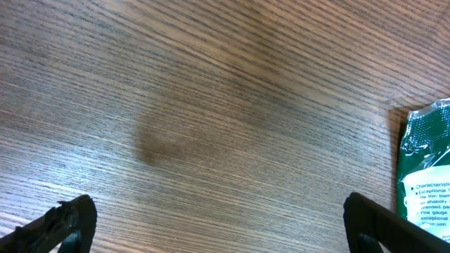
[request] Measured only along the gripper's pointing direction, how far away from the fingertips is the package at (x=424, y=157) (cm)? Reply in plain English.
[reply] To be level with the package at (x=424, y=157), the gripper must still advance 4.4 cm.
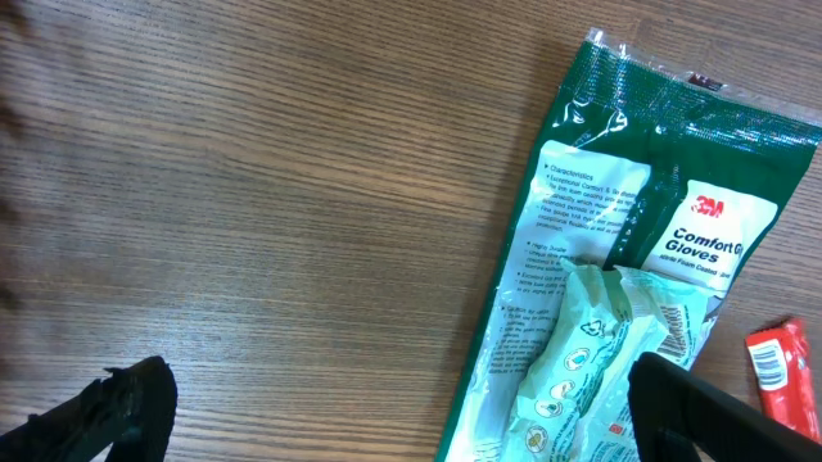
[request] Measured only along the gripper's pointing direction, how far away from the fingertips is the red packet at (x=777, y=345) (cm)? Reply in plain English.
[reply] To be level with the red packet at (x=777, y=345), the gripper must still advance 11.8 cm.
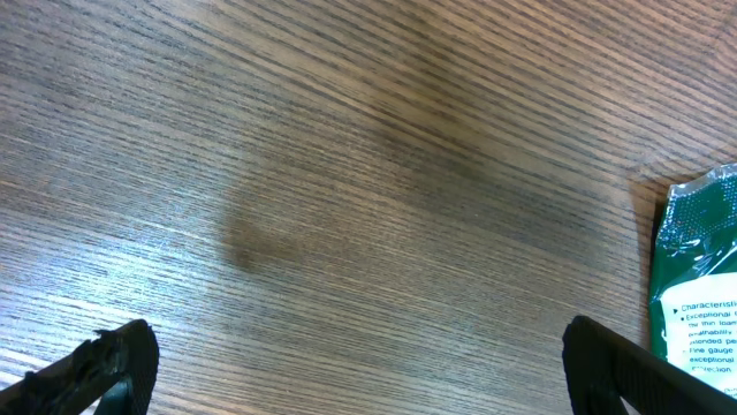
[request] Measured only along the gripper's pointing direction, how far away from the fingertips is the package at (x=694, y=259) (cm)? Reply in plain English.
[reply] To be level with the package at (x=694, y=259), the gripper must still advance 4.4 cm.
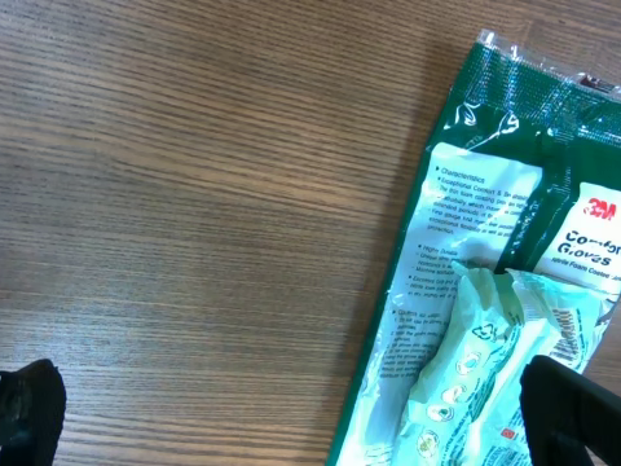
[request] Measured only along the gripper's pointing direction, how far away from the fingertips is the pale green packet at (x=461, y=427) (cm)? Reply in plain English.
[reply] To be level with the pale green packet at (x=461, y=427), the gripper must still advance 6.8 cm.
